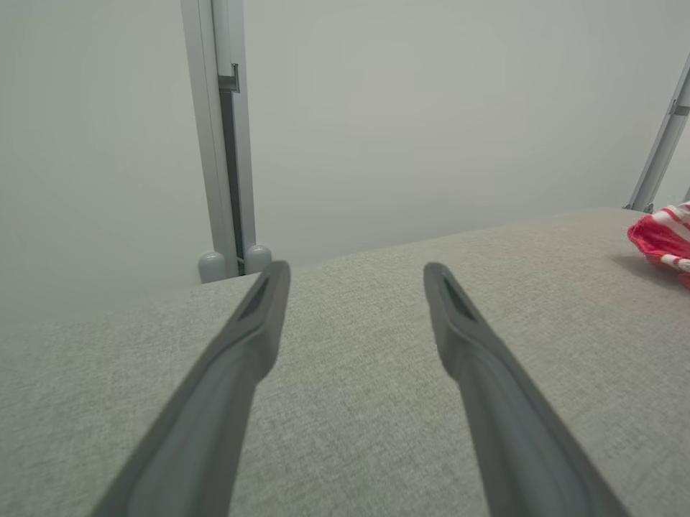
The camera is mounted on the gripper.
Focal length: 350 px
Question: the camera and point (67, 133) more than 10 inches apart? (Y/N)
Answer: Y

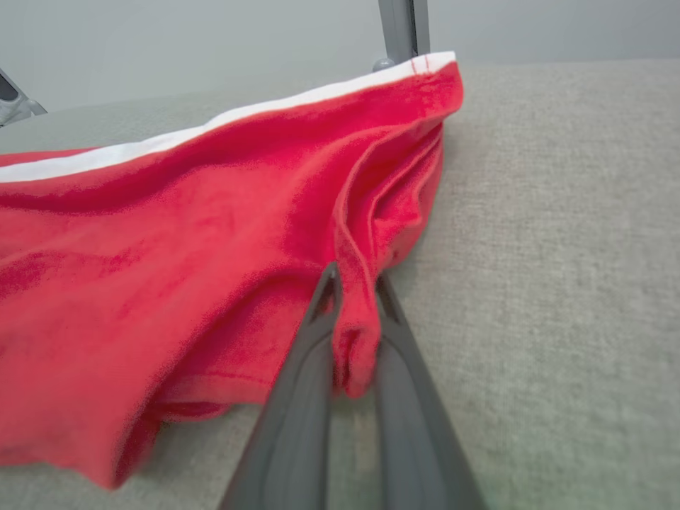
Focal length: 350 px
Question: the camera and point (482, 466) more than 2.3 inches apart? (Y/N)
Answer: Y

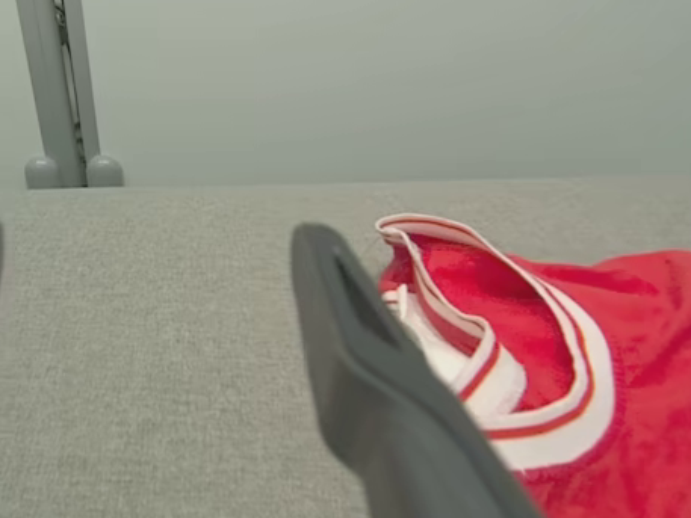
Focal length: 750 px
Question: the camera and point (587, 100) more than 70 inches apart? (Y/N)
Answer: N

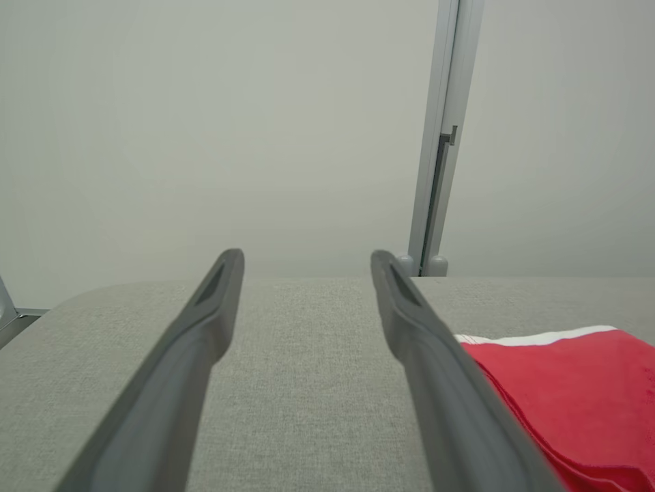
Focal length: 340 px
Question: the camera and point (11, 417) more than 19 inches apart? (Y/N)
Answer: N

